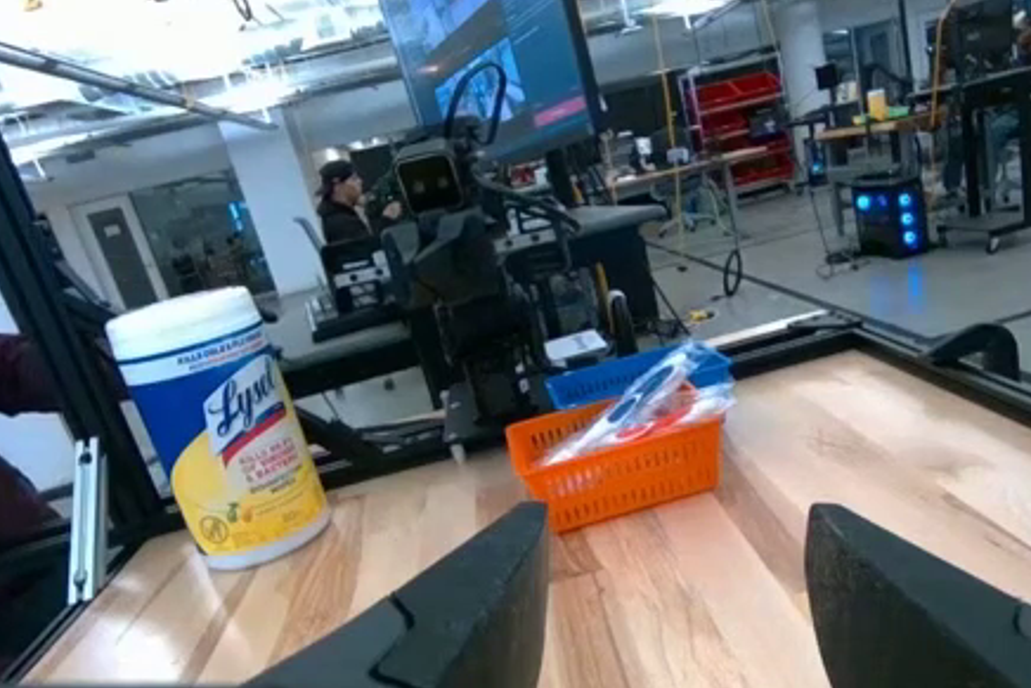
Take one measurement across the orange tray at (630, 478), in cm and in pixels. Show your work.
Physical size ≈ 13.6 cm
Edge pixels: (523, 481), (718, 432)
Apparent size = sqrt((718 - 523)^2 + (481 - 432)^2) = 201 px
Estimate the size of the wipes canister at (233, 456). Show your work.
Physical size ≈ 21.1 cm
Edge pixels: (172, 298), (272, 556)
Apparent size = sqrt((272 - 172)^2 + (556 - 298)^2) = 277 px
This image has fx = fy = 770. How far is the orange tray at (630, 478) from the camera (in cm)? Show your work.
Depth = focal length * physical size / apparent size = 770 * 13.6 / 201 = 52.1 cm
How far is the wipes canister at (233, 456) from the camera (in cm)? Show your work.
Depth = focal length * physical size / apparent size = 770 * 21.1 / 277 = 58.7 cm
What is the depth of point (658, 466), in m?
0.53
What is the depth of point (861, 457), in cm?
55.0
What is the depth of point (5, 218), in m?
0.63
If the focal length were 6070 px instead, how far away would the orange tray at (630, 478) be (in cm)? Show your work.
Depth = focal length * physical size / apparent size = 6070 * 13.6 / 201 = 410.7 cm
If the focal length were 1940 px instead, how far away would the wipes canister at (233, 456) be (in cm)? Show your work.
Depth = focal length * physical size / apparent size = 1940 * 21.1 / 277 = 147.8 cm
